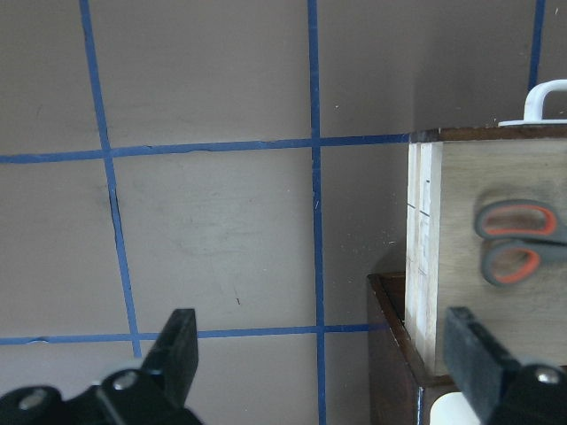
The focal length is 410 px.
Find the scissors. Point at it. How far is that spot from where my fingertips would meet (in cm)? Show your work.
Where the fingertips would meet: pixel (320, 311), depth ≈ 15.9 cm
Scissors: pixel (534, 229), depth ≈ 36.7 cm
Forward = object depth − fingertip depth = 36.7 − 15.9 = 20.8 cm
Right of the fingertips ≈ 20.5 cm
Down from the fingertips ≈ -2.2 cm
Total distance = √(forward² + right² + down²) = √(20.8² + 20.5² + (-2.2)²) = 29.3 cm
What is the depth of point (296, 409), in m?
0.554
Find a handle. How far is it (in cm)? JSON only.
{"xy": [536, 96], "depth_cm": 31.7}
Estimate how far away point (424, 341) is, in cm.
33.7
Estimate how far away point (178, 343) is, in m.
0.122
